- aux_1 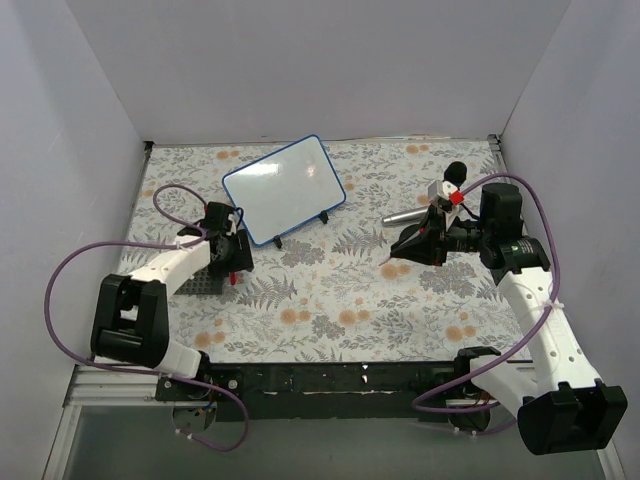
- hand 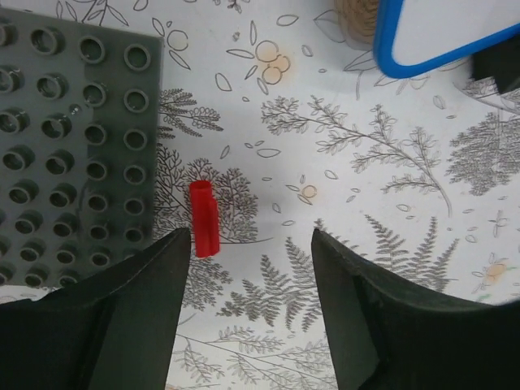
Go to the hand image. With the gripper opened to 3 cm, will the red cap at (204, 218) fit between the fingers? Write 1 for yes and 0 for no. 1
